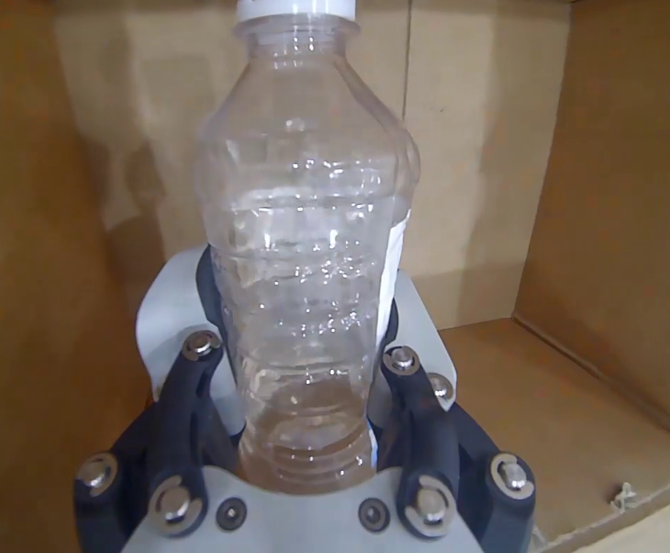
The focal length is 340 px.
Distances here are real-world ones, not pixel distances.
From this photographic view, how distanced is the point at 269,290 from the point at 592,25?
0.28 m

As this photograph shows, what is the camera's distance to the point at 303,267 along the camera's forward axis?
0.08 metres

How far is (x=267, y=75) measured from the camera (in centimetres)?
7.2

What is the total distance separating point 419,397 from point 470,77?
21.5cm

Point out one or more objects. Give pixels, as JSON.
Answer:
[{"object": "bottle", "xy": [304, 206]}]

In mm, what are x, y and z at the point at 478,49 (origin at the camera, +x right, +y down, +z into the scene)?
(89, -140, 208)

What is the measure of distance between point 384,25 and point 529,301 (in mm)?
241

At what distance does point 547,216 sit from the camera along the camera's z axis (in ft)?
0.89

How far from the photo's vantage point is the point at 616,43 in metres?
0.21

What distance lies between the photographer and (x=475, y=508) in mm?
68

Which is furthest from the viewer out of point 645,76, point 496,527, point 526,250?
point 526,250

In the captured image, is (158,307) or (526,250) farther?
(526,250)

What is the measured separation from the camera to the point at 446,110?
0.22 m

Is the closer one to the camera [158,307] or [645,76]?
[158,307]

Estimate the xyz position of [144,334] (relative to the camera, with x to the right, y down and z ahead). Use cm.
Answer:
(-5.2, 1.6, 8.7)

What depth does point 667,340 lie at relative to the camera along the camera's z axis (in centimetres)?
21.4

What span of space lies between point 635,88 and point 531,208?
3.84 inches

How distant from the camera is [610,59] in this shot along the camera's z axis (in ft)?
0.70
